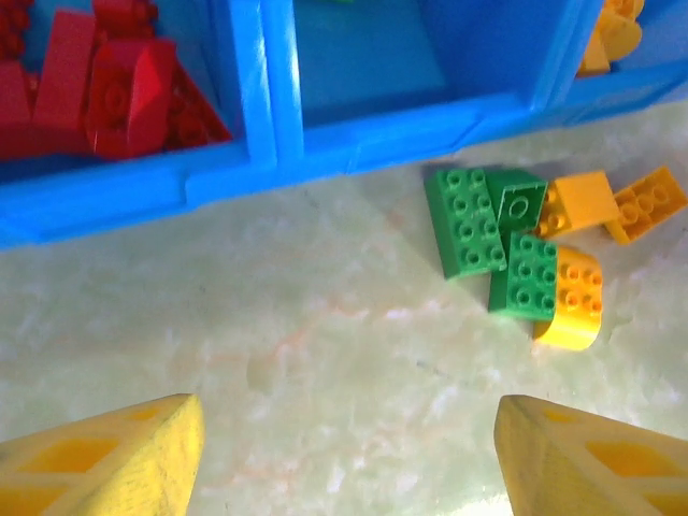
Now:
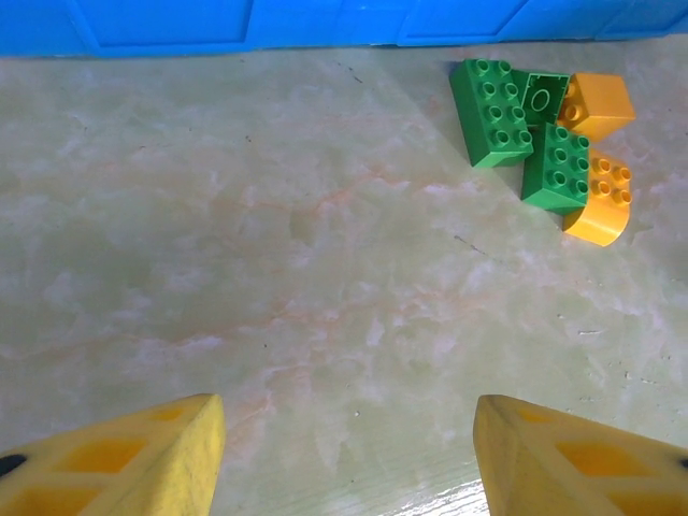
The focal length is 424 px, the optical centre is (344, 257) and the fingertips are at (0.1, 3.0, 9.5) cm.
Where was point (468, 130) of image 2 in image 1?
[441, 239]
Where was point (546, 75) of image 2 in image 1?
[522, 188]
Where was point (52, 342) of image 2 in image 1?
out of view
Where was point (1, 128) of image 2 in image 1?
out of view
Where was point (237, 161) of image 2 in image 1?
[192, 315]
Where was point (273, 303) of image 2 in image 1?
[233, 460]
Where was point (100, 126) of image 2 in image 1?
[55, 298]
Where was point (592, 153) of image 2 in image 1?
[562, 257]
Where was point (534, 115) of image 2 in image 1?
[513, 221]
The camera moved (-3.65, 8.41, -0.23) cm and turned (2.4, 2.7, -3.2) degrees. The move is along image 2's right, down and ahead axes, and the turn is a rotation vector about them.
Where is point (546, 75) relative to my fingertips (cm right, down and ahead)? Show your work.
In image 1: (522, 188)
Lens distortion: small
With the camera's turn undone = (522, 188) rotated by (-2.4, -2.7, 3.2) degrees = (501, 216)
Shift in y = 216 - 75 = 141 px
Pixels from centre = 216 - 257 = -41 px
Depth = (focal length * move down - pixels from centre * move ahead) / shift = (424 * 8.41 - (-41) * (-0.23)) / 141 = (3565.84 - 9.43) / 141 = 3556.41 / 141 = 25.2 cm
Right of the camera: about 12.2 cm
Down from the camera: about -10.9 cm
Offset = (right, down, depth) - fingertips = (12.2, -10.9, 25.2) - (0.1, 3.0, 9.5) = (12.1, -13.9, 15.7) cm
Would the fingertips close on that exact spot? no
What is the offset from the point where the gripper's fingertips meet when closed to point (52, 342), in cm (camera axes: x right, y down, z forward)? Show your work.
In image 1: out of view, so can't triangulate
Estimated depth: about 17.4 cm
Right of the camera = (x - centre x) * depth / focal length = (52 - 344) * 17.4 / 424 = -12.0 cm
Down from the camera = (y - centre y) * depth / focal length = (342 - 257) * 17.4 / 424 = 3.5 cm
Offset = (right, down, depth) - fingertips = (-12.0, 3.5, 17.4) - (0.1, 3.0, 9.5) = (-12.1, 0.5, 7.9) cm
Would the fingertips close on that exact spot? no
